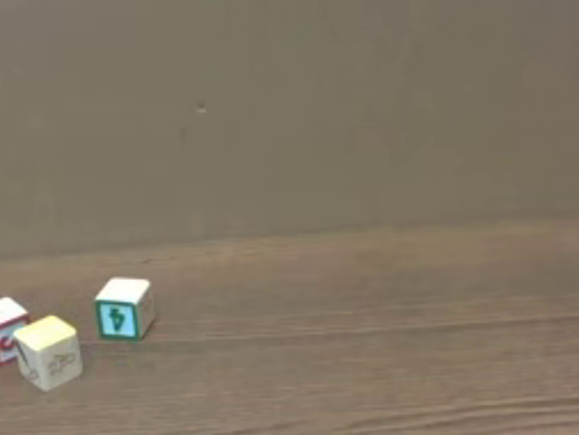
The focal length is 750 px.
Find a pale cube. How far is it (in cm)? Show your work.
Position in the image: (51, 360)
Edge pixels: (34, 323), (63, 380)
Apparent span = √((63 - 34)² + (380 - 323)²) = 64 px
Actual span ≈ 3.9 cm
Depth = focal length · actual span / apparent span = 750 · 3.9 / 64 = 45.7 cm
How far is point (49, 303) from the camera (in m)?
0.559
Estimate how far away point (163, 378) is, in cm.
45.7
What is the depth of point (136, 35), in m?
0.564
